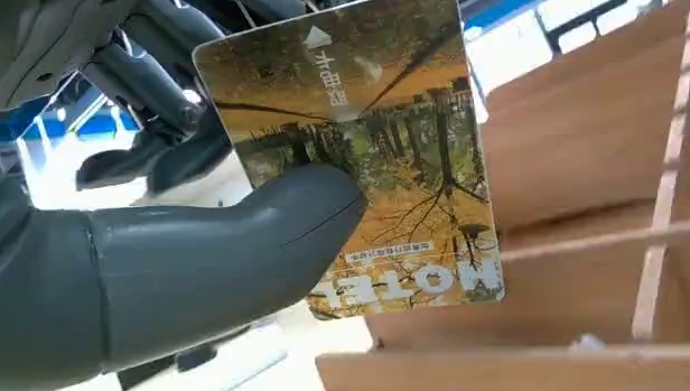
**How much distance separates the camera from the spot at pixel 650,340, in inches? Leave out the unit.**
3.0

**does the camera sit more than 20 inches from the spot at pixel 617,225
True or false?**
False

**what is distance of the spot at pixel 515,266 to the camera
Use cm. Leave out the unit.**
11.7

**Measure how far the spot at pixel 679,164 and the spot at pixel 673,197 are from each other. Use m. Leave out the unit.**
0.013

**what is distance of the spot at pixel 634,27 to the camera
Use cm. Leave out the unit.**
18.2

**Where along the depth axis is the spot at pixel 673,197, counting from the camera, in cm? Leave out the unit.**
9.9

